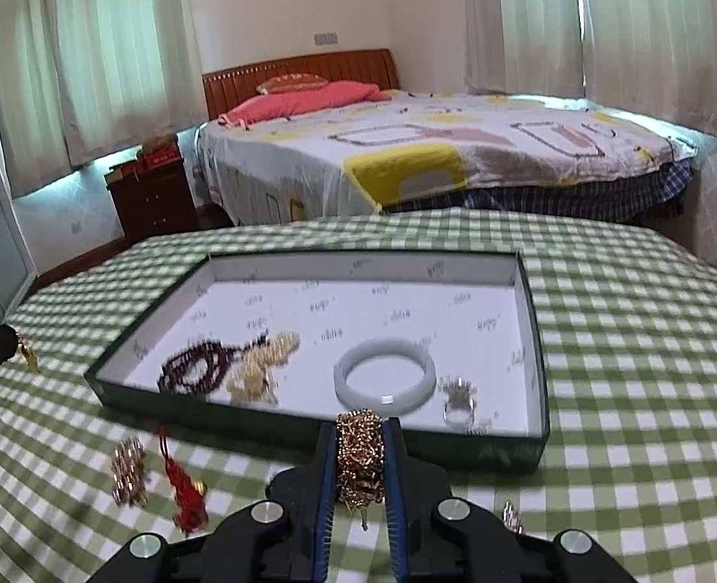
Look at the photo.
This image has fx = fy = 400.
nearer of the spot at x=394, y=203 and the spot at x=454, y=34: the spot at x=394, y=203
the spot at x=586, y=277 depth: 0.36 m
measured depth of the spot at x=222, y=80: 2.21 m
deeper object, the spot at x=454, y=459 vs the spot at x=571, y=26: the spot at x=571, y=26
